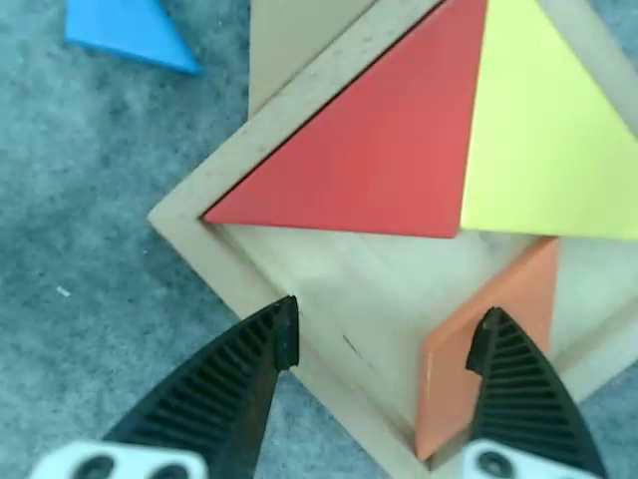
The surface at column 29, row 353 and the surface at column 534, row 246: distance (inches)? Digits only. 6.3
depth of the surface at column 545, row 258
I need it in inches. Digits only. 5.1
Is the surface at column 534, row 246 more than 7 inches from where the picture was taken? Yes or no? no
Work out how far the surface at column 596, row 249 is from the camera's viewpoint. I need it in inches. Digits only. 5.4
